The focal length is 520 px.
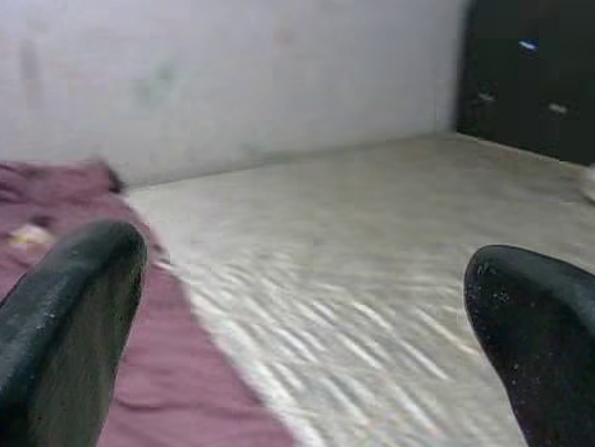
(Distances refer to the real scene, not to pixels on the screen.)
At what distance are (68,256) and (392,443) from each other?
0.583 m

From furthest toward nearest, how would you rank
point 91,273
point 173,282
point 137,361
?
point 173,282 > point 137,361 > point 91,273

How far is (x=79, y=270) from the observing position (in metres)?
0.075

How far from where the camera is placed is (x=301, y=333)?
2.583 ft

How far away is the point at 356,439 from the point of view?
0.595 metres

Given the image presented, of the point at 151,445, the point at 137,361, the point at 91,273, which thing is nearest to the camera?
the point at 91,273

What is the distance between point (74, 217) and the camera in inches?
45.35

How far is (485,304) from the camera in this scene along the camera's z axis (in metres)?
0.097

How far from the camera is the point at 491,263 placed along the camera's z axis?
9.5 centimetres

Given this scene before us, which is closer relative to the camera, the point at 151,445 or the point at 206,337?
the point at 151,445

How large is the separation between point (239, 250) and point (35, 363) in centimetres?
101.4

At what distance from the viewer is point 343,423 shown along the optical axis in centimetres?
61.9

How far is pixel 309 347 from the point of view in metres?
0.753

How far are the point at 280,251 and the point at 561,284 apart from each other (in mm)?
985

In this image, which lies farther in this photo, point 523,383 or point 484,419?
point 484,419

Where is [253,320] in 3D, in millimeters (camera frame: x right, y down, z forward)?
(-69, 153, 820)

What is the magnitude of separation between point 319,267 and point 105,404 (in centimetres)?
91.2

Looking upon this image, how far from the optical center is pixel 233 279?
94.9cm

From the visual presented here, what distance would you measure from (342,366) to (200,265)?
40.4 centimetres

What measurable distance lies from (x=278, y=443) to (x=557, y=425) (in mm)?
527

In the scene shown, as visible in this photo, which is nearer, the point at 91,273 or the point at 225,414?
the point at 91,273

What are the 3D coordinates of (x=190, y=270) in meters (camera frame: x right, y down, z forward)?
(-0.206, 0.090, 0.986)

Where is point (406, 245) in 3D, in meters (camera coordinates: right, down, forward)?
(0.221, 0.044, 1.073)
